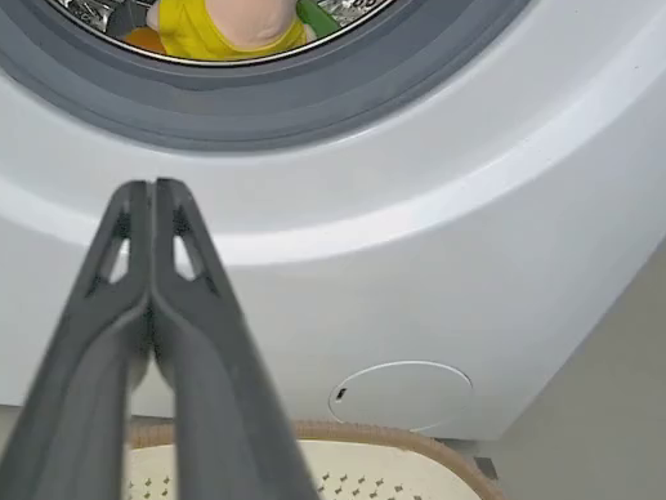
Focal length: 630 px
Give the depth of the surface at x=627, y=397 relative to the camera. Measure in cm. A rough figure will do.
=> 76 cm
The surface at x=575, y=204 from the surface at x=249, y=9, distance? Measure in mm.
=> 245 mm
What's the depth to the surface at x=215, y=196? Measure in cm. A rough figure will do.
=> 41 cm
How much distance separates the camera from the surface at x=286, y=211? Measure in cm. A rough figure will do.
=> 42 cm
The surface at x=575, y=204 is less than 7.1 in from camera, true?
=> no
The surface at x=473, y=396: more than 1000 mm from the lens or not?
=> no
